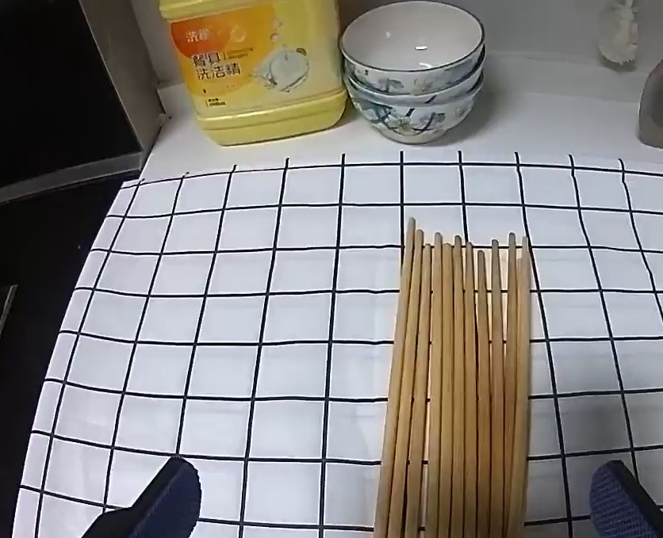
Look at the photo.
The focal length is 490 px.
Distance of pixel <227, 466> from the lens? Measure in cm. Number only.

27

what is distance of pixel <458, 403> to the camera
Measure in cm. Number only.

27

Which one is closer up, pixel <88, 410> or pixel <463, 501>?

pixel <463, 501>

